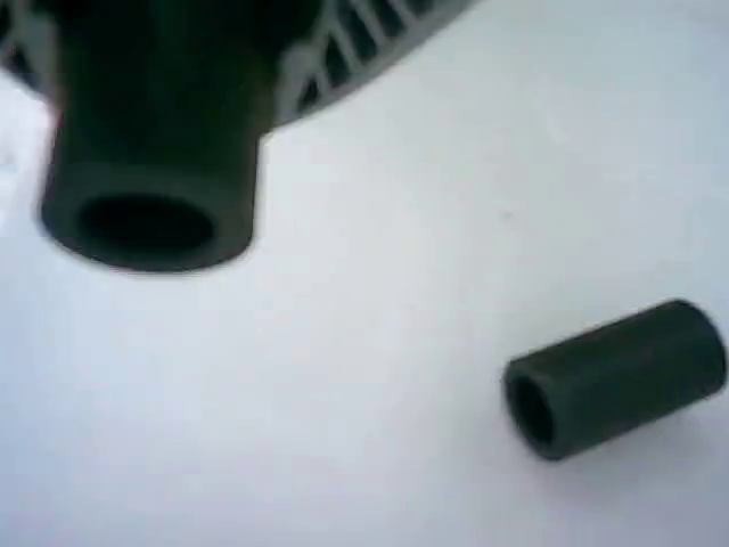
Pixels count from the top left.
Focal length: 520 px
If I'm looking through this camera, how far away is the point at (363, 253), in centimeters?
21.9

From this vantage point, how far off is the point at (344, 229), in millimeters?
215

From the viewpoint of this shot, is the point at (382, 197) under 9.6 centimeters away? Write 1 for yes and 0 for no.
0

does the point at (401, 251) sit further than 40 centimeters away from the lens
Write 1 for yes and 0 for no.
0

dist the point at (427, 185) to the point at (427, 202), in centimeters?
0.7

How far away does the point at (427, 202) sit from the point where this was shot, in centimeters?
20.9

